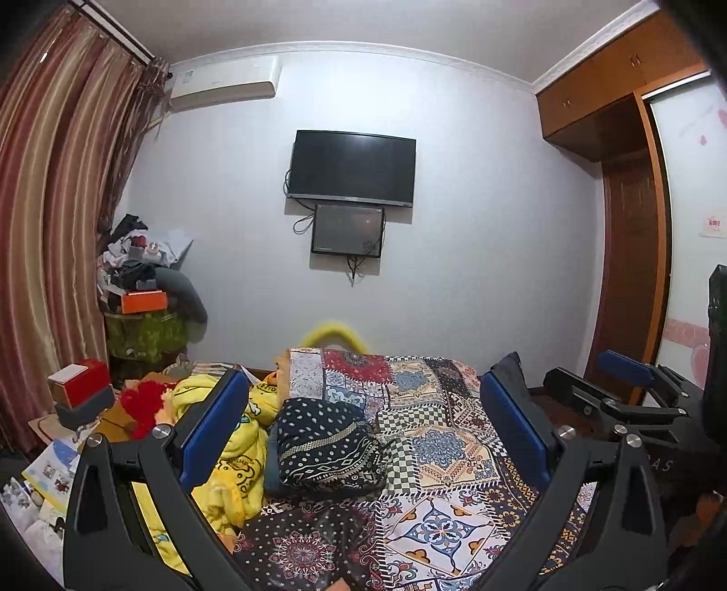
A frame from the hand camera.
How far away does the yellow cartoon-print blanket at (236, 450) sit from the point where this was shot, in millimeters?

~453 mm

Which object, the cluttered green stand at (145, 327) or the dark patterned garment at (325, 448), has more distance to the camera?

the cluttered green stand

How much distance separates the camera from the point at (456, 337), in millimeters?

~1729 mm

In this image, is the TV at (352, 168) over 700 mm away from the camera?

yes

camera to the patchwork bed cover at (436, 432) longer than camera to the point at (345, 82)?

no

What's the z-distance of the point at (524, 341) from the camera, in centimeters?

~177.4 cm

